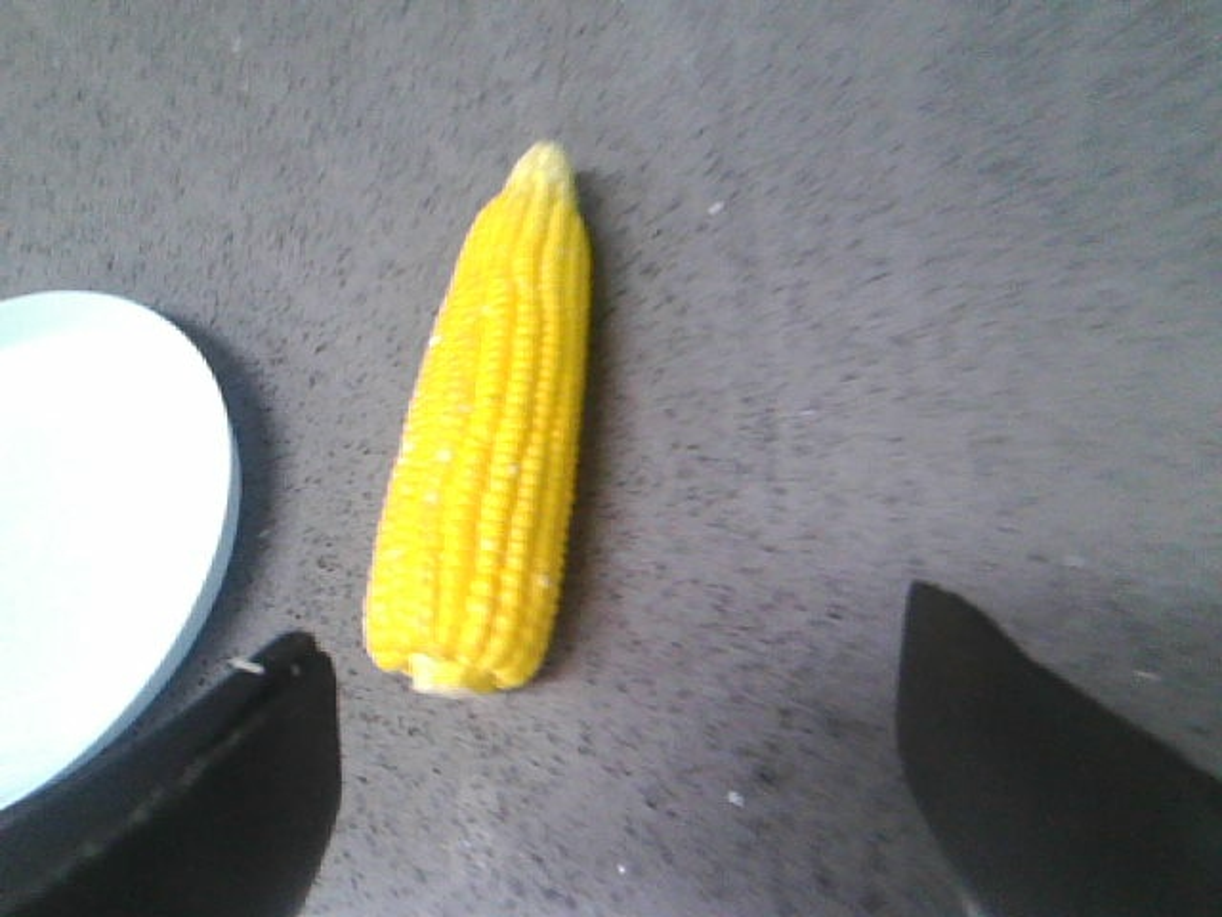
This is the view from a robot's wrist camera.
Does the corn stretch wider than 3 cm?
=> yep
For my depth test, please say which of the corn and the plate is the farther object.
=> plate
